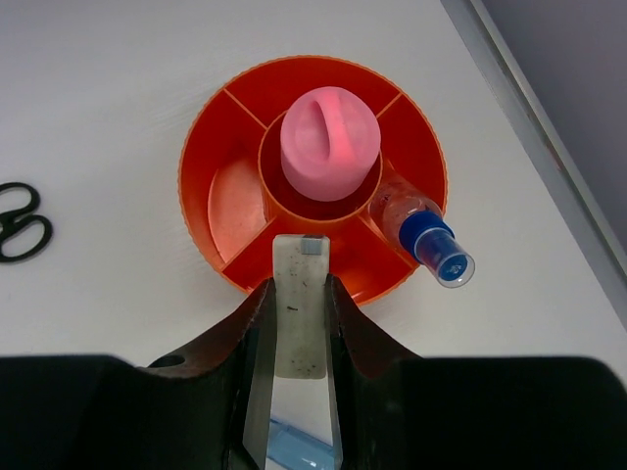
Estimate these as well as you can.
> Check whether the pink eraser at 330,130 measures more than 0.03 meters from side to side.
Yes.
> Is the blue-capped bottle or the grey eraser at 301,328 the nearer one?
The grey eraser.
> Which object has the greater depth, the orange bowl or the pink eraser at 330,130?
The orange bowl.
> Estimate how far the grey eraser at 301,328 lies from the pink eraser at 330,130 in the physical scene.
Approximately 0.075 meters.
